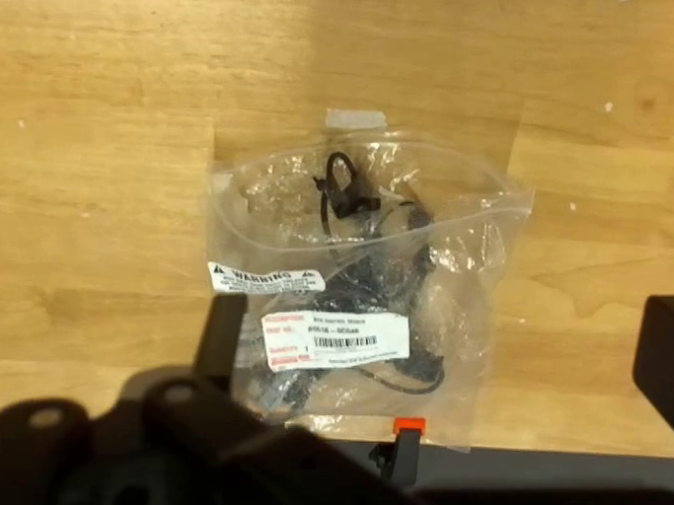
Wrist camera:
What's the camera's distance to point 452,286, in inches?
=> 22.1
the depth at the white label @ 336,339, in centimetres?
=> 57.1
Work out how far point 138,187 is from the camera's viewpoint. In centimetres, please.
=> 51.0
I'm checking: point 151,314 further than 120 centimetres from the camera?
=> no
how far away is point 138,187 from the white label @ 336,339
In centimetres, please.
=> 19.1
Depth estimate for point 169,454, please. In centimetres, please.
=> 10.8
